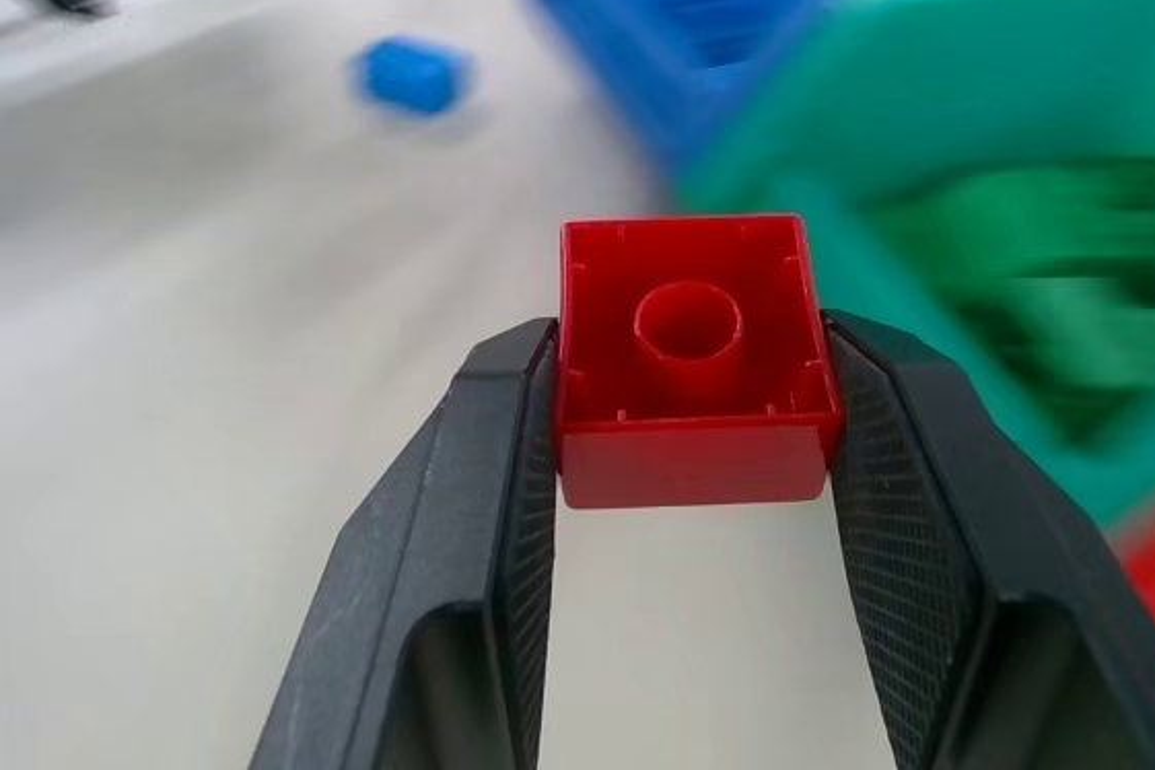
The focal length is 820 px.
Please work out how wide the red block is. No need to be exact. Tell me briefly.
Roughly 3 centimeters.
